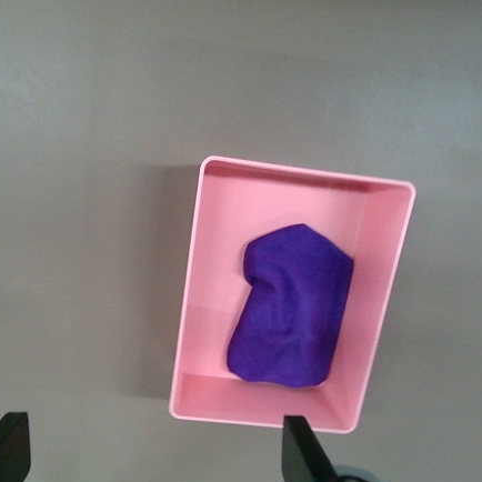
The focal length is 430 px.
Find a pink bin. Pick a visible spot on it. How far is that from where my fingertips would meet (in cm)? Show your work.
Where the fingertips would meet: at (161, 424), depth ≈ 16.4 cm
Pink bin: at (247, 199), depth ≈ 57.2 cm
Ahead = object depth - fingertip depth = 57.2 - 16.4 = 40.8 cm
Right of the fingertips ≈ 8.7 cm
Down from the fingertips ≈ -15.1 cm
Straight-line distance = √(ahead² + right² + down²) = √(40.8² + 8.7² + (-15.1)²) = 44.4 cm
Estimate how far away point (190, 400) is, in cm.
57.8
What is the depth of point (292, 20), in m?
0.520
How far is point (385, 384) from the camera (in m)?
0.651
